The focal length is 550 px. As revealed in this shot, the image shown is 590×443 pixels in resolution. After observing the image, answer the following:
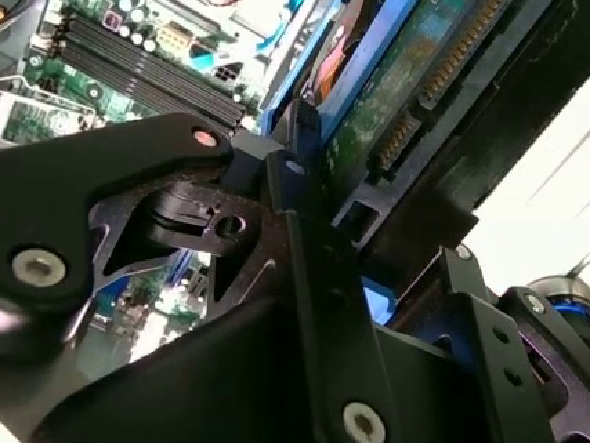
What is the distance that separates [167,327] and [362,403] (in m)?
0.437

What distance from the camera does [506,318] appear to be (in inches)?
4.15

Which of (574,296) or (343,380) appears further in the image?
(574,296)

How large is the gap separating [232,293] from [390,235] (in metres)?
0.041

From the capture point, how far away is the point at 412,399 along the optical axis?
83mm

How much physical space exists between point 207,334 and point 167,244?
3.7cm

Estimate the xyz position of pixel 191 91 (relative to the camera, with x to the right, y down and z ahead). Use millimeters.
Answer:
(-71, -90, 374)

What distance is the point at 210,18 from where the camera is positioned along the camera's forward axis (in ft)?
1.174

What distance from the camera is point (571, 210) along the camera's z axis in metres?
0.421

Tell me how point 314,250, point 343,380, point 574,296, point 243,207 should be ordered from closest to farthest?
point 343,380 < point 314,250 < point 243,207 < point 574,296

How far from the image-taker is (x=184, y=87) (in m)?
0.373

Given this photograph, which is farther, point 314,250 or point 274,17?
point 274,17

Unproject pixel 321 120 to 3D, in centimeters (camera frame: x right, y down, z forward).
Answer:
(0.8, -3.0, 15.9)

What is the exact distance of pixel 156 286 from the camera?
47.6 cm

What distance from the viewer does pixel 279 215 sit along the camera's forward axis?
0.102 m

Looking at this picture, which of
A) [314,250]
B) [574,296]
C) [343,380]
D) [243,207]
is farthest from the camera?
[574,296]

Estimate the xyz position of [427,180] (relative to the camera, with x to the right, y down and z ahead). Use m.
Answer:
(0.029, -0.009, 0.120)

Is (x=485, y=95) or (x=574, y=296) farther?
(x=574, y=296)

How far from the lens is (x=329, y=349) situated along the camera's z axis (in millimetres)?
74

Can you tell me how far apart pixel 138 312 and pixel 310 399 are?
43.3 centimetres

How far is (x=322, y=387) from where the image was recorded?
0.068m

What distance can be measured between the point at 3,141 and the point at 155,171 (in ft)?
1.158

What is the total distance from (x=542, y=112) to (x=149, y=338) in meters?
0.414
